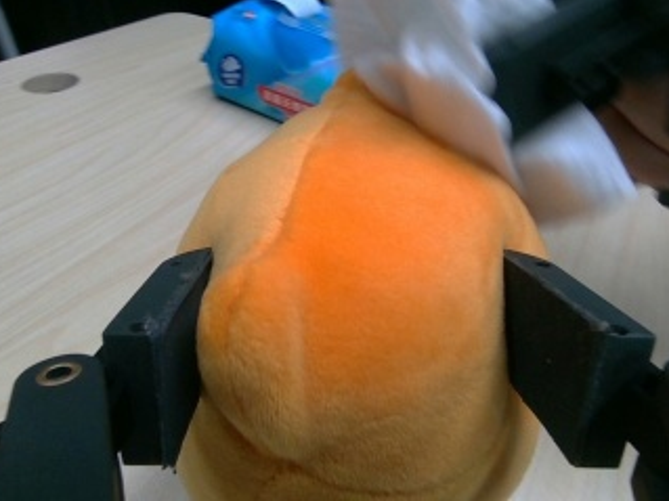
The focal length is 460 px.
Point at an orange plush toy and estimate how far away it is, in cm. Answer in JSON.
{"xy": [361, 313], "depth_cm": 7.2}
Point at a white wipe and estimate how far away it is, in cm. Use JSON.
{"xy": [433, 70], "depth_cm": 8.8}
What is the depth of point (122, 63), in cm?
46.2
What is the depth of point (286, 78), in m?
0.344
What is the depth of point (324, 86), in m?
0.325
